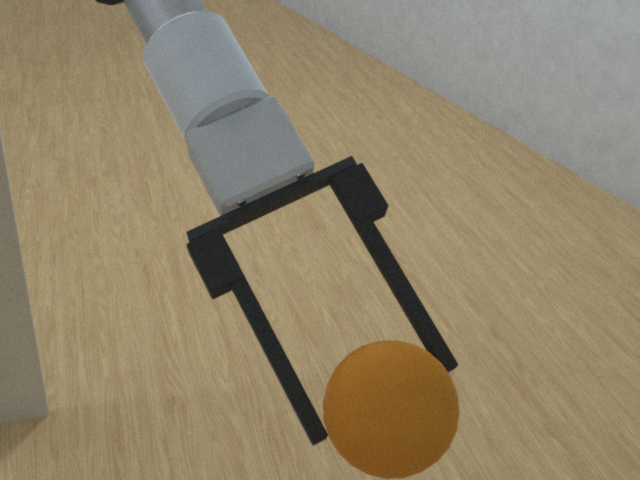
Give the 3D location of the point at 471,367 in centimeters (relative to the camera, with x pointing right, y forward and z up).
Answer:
(39.1, 206.3, -32.9)

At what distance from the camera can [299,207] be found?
2.768m

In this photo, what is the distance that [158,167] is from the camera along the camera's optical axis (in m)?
2.991

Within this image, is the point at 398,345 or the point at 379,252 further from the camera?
the point at 379,252

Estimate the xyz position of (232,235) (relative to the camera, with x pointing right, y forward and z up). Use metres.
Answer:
(-0.283, 2.585, 0.015)

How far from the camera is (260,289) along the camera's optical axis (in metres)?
2.327

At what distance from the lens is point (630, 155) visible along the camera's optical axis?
112.07 inches

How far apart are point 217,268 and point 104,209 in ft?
7.850

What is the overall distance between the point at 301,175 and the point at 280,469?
4.673 ft

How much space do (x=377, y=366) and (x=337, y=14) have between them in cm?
434.9

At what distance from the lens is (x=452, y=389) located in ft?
1.222

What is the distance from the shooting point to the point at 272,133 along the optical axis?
0.423 meters

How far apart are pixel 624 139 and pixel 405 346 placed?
2.723 meters

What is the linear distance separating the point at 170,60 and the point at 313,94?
131.73 inches

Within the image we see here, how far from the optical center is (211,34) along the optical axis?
0.433m

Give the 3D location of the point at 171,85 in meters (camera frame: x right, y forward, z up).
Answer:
(-0.080, 0.430, 0.083)

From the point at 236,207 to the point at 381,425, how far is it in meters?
0.137

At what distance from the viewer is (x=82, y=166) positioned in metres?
2.970

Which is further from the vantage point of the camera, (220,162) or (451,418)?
(220,162)

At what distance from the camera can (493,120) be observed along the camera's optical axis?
3481mm

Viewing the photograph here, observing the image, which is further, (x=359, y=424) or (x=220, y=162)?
(x=220, y=162)
